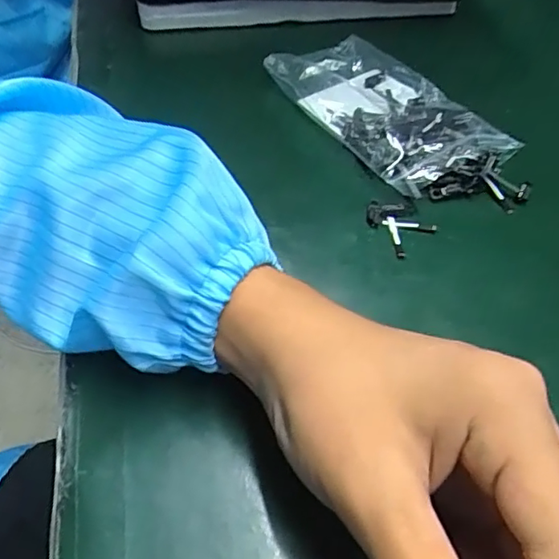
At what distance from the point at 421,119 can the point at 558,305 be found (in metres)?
0.136

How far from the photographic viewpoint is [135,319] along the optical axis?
0.207m

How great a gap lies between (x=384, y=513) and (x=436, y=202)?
0.206 m

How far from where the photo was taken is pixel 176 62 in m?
0.460

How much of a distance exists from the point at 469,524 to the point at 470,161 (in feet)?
0.675

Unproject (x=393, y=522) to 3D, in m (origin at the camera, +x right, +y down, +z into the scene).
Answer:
(0.029, 0.062, 0.145)

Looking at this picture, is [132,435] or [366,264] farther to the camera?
[366,264]

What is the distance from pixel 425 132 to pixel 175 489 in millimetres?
245

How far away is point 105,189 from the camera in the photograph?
22.7 cm

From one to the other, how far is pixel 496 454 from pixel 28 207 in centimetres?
19.2

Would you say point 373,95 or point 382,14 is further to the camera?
point 382,14

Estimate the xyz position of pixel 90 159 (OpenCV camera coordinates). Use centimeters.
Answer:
(-7.8, -5.0, 23.7)

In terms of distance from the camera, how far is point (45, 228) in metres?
0.227

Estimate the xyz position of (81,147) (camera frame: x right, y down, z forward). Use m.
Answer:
(-0.084, -0.056, 0.242)

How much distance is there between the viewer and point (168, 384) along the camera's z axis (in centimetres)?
24.0

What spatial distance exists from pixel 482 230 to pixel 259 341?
0.158m

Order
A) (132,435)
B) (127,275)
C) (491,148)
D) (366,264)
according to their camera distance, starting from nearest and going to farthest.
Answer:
(127,275)
(132,435)
(366,264)
(491,148)

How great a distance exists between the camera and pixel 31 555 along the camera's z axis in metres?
0.359

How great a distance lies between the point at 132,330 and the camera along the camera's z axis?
8.19 inches

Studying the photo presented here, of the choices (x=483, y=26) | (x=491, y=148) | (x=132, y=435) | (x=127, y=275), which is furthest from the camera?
(x=483, y=26)

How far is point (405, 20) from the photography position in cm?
45.6

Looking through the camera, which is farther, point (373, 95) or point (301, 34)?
point (301, 34)

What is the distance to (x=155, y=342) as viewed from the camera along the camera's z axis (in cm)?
21.2
